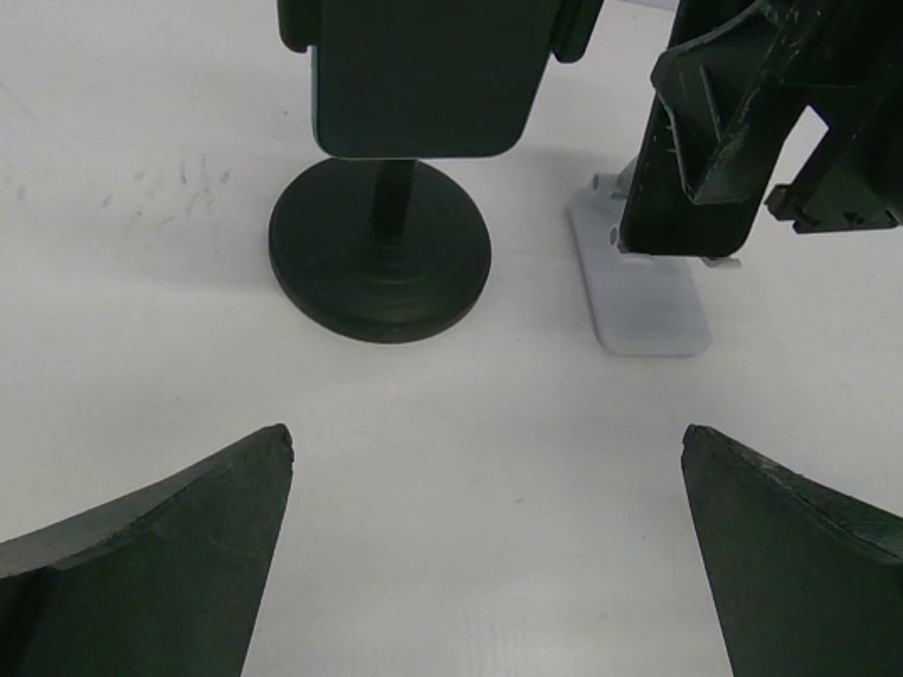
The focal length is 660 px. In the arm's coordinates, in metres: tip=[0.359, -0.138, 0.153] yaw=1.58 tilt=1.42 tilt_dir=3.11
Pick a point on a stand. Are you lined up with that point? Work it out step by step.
Stand: pixel (379, 244)
Where the gripper would land if lowered vertically: (405, 576)
Error right in the picture ≈ -0.027 m
Error up in the picture ≈ 0.149 m
Picture right, in the arm's axes = (cos(yaw), sin(yaw)) = (cos(1.58), sin(1.58)) = (-0.009, 1.000)
Picture up, in the arm's axes = (-sin(yaw), cos(yaw)) = (-1.000, -0.009)
Move = error right · picture right + error up · picture up = -0.027 · (-0.009, 1.000) + 0.149 · (-1.000, -0.009) = (-0.149, -0.028) m
Goal = tip + move = (0.359, -0.138) + (-0.149, -0.028) = (0.210, -0.166) m
Length of the move = √((-0.149)² + (-0.028)²) = 0.152 m
Lined up (within 0.02 m)? 0.152 ≥ 0.02, so no
